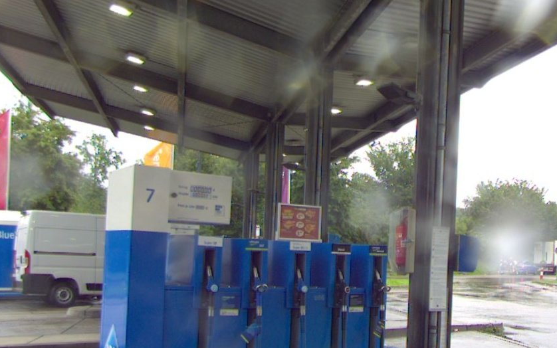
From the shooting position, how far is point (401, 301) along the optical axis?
6208 mm

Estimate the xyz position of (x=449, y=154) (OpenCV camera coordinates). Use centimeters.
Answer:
(173, -19, 662)

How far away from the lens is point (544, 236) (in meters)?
76.3

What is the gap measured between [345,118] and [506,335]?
931 centimetres

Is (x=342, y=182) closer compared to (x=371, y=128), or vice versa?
(x=371, y=128)

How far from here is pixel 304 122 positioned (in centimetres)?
1221

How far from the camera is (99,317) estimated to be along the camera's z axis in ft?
16.2

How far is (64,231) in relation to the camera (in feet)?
57.8

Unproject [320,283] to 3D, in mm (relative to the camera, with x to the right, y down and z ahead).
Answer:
(346, 885, 5447)

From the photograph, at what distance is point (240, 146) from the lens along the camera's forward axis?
77.9 feet

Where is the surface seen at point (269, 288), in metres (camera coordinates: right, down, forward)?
(-0.07, 0.87, 5.16)

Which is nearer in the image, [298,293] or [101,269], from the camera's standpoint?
[101,269]

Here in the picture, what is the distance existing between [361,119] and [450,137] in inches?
517

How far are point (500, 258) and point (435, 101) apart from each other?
6627 centimetres

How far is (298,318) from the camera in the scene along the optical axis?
509 centimetres

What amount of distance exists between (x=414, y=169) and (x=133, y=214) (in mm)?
2905

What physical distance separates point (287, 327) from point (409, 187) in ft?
6.27

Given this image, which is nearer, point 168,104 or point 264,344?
point 264,344

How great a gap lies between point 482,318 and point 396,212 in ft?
26.1

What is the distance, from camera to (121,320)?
454 centimetres

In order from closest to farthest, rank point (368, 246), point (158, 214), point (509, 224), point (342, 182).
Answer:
point (158, 214)
point (368, 246)
point (342, 182)
point (509, 224)

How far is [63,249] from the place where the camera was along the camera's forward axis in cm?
1746

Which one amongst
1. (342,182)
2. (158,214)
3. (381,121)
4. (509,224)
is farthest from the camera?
(509,224)
